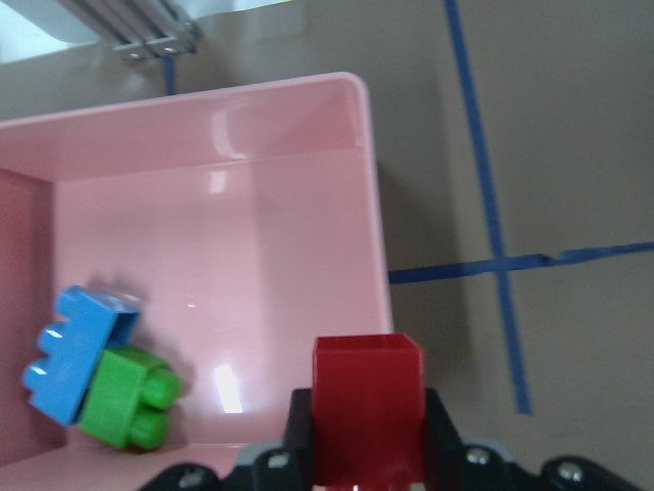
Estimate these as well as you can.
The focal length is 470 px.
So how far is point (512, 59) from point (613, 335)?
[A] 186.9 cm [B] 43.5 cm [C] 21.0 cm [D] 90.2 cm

C

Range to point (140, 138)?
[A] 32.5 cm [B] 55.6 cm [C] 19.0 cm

A

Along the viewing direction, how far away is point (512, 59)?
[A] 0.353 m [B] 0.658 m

A

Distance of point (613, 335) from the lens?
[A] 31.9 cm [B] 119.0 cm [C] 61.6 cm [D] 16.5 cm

A

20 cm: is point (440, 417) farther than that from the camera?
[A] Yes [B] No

B

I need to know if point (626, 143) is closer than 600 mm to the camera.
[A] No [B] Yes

B

